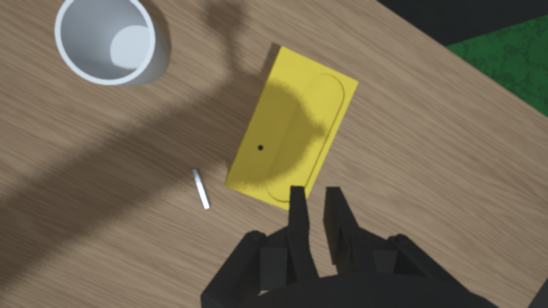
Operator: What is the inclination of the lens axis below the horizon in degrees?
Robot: approximately 80°
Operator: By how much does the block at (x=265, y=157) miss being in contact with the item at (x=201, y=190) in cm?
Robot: approximately 3 centimeters
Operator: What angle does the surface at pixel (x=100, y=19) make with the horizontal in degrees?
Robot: approximately 85°
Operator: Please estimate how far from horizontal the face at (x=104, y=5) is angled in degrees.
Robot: approximately 86°
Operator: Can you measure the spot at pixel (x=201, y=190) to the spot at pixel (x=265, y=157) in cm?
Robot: approximately 10 centimeters
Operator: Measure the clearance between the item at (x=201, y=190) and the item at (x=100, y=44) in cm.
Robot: approximately 10 centimeters
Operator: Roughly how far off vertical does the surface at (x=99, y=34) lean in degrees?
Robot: approximately 6°
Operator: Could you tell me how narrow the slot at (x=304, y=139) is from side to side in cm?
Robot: approximately 4 centimeters
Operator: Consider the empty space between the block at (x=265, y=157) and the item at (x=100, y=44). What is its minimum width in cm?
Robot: approximately 10 centimeters
